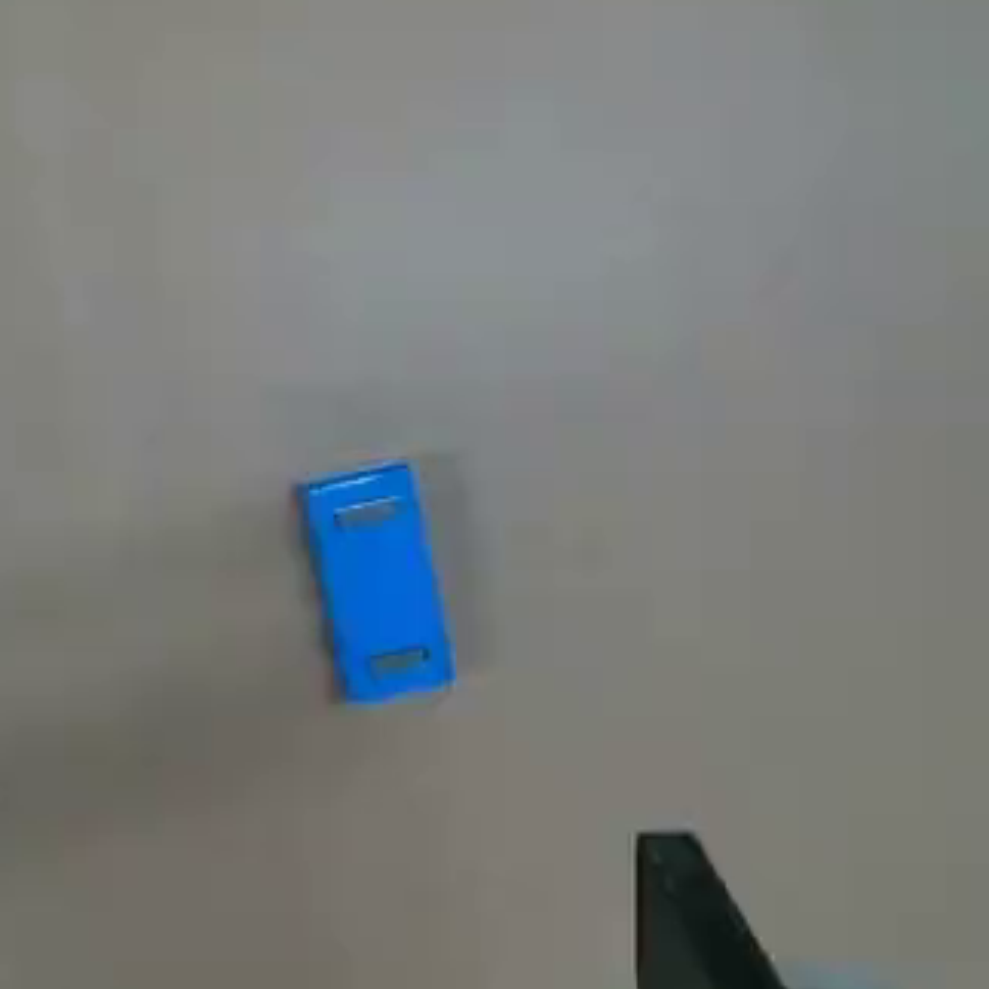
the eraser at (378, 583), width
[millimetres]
Maybe 58 mm.

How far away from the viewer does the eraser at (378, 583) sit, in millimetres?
Its depth is about 558 mm.

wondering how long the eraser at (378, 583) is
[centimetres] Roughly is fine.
Approximately 11 cm.

